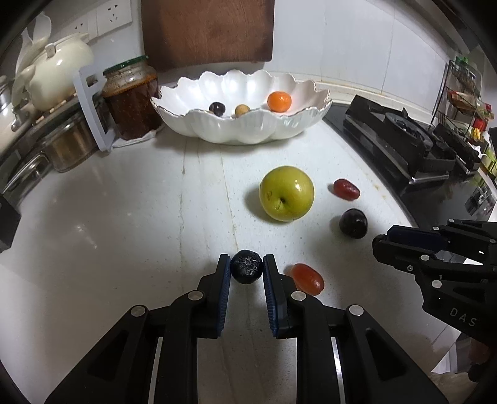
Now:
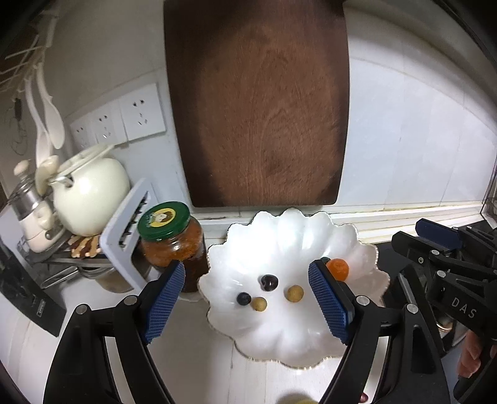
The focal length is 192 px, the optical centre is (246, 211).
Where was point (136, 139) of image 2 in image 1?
[105, 33]
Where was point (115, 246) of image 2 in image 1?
[83, 78]
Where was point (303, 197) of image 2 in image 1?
[242, 54]
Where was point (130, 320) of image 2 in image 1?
on the gripper
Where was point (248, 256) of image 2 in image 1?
[197, 100]
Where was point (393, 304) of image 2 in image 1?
[346, 131]
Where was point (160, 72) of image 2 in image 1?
out of view
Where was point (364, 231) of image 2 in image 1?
hidden
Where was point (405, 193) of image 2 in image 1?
[340, 70]
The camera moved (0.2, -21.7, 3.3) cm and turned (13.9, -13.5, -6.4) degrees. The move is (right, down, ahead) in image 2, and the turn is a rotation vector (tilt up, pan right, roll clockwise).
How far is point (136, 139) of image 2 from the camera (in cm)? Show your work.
Match in image 1: (105, 33)
Lens distortion: too large to triangulate
Depth ≈ 29.7 cm
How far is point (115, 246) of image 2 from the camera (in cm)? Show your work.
Match in image 1: (83, 78)
Lens distortion: too large to triangulate
Depth ≈ 20.8 cm
